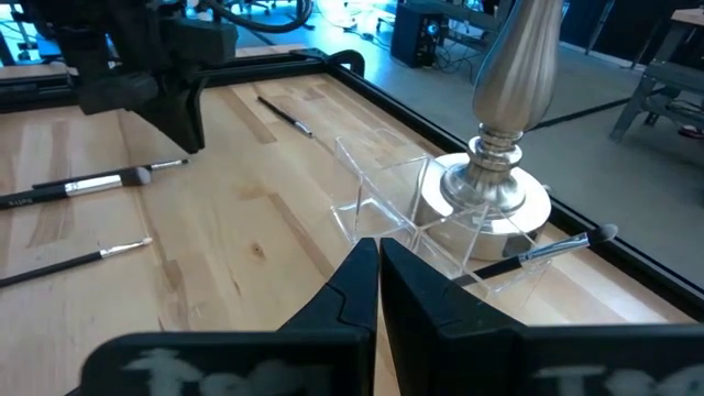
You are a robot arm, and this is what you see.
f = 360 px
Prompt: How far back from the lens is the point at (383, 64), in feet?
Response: Close to 10.7 ft.

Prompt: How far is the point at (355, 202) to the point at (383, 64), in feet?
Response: I'd say 10.3 ft.

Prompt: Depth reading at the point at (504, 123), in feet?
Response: Depth: 0.9 ft.

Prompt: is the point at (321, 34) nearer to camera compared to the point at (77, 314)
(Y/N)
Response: N

